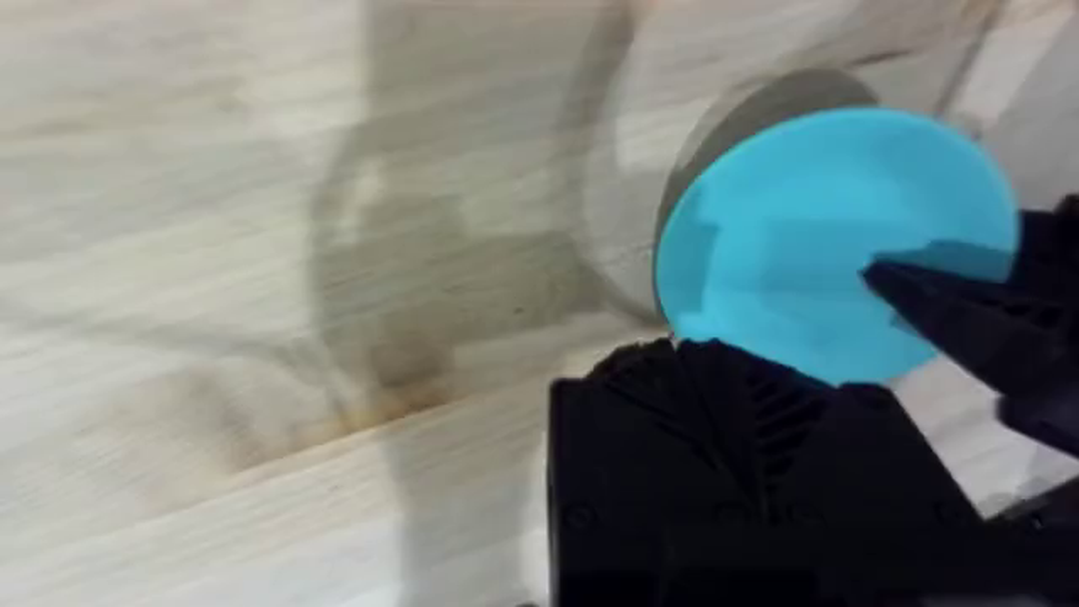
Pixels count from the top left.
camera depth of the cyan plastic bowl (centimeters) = 22.7
